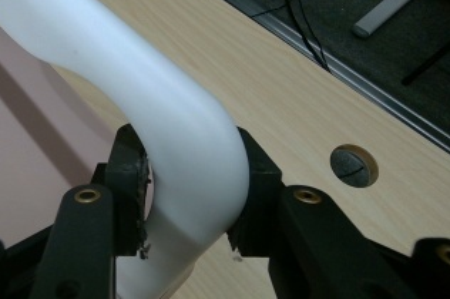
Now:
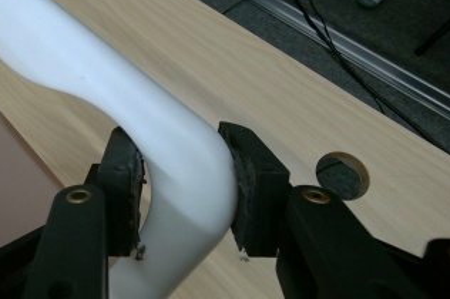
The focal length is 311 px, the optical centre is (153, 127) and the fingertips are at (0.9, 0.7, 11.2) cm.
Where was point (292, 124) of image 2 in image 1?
[309, 117]
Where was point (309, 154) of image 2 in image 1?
[324, 145]
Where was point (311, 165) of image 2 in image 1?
[326, 155]
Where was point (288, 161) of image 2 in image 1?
[304, 151]
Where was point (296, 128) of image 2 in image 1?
[313, 121]
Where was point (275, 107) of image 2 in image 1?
[294, 101]
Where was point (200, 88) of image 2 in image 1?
[224, 79]
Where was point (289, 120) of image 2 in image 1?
[306, 113]
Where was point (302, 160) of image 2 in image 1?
[318, 150]
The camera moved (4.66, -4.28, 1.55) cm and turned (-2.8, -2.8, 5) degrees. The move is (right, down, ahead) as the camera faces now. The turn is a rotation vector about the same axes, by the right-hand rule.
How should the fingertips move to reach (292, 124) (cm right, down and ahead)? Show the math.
In image 1: (309, 117)
Lens distortion: small
With the camera's turn undone = (309, 117) rotated by (2.8, 2.8, -5) degrees = (327, 87)
Disparity in y = 87 - 124 = -37 px
Pixels from centre = 87 - 127 = -40 px
Depth = (focal length * move down - pixels from centre * move ahead) / disparity = (311 * (-4.28) - (-40) * 1.55) / (-37) = (-1331.08 - (-62)) / (-37) = -1269.08 / (-37) = 34.3 cm
Right of the camera ~ 15.5 cm
Down from the camera ~ -0.3 cm
Offset = (right, down, depth) - fingertips = (15.5, -0.3, 34.3) - (0.9, 0.7, 11.2) = (14.6, -1.0, 23.1) cm
Would the fingertips close on that exact spot? no
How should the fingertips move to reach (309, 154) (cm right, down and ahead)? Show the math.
In image 1: (324, 145)
Lens distortion: small
With the camera's turn undone = (324, 145) rotated by (2.8, 2.8, -5) degrees = (345, 114)
Disparity in y = 114 - 154 = -40 px
Pixels from centre = 114 - 127 = -13 px
Depth = (focal length * move down - pixels from centre * move ahead) / disparity = (311 * (-4.28) - (-13) * 1.55) / (-40) = (-1331.08 - (-20.15)) / (-40) = -1310.93 / (-40) = 32.8 cm
Right of the camera ~ 16.6 cm
Down from the camera ~ 2.9 cm
Offset = (right, down, depth) - fingertips = (16.6, 2.9, 32.8) - (0.9, 0.7, 11.2) = (15.7, 2.2, 21.6) cm
Would the fingertips close on that exact spot? no
